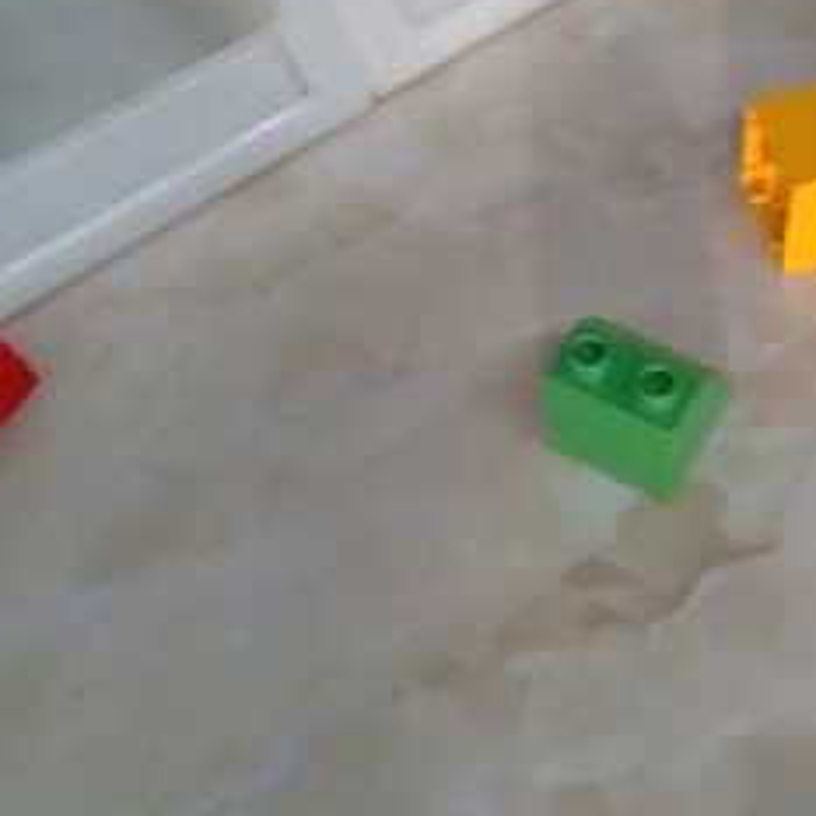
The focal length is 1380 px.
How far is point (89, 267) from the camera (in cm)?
31.5
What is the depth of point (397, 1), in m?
0.34
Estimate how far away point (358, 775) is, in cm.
26.8
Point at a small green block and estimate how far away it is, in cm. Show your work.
Location: (635, 404)
Edge pixels: (596, 468), (654, 344)
Size in pixels = sqrt((654 - 596)**2 + (468 - 344)**2) = 137 px
Actual size ~ 3.1 cm
Depth = focal length * actual size / size in pixels = 1380 * 3.1 / 137 = 31.2 cm
